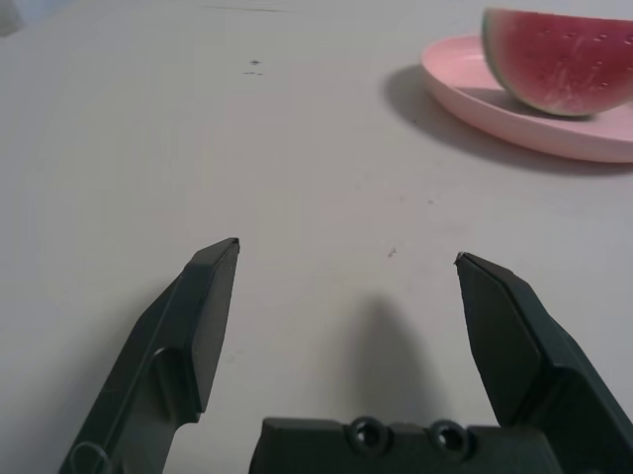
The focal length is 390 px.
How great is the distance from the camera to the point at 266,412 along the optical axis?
13.3 cm

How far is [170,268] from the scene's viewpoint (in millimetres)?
175

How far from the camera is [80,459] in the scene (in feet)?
0.199

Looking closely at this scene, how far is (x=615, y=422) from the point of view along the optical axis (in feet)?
0.222

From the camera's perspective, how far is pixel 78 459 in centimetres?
6.1

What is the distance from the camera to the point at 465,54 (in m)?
0.327
